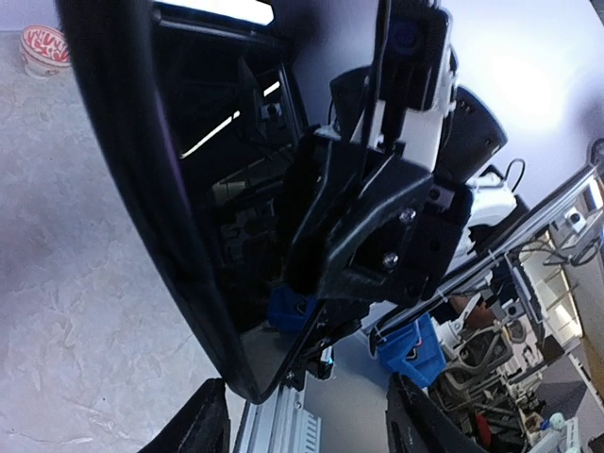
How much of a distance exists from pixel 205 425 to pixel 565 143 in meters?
0.799

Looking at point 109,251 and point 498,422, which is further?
point 498,422

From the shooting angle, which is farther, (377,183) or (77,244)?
(77,244)

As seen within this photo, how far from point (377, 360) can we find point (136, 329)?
1.923 feet

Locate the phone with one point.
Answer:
(161, 189)

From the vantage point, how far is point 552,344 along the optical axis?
8.467 ft

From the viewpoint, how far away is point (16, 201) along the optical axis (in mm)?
268

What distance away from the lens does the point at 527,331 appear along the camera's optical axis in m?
2.080

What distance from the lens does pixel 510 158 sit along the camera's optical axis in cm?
58.5

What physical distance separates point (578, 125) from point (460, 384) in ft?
7.855

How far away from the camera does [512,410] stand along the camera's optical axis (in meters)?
2.365

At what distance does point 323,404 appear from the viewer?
0.475 metres

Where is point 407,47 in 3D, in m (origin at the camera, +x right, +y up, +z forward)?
(0.044, 0.076, 0.122)

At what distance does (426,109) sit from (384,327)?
0.705 metres

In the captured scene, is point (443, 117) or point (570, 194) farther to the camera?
point (570, 194)

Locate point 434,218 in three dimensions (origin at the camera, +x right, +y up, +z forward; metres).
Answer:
(0.062, 0.004, 0.149)

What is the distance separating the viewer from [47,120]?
365 mm

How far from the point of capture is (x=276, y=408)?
0.401 metres
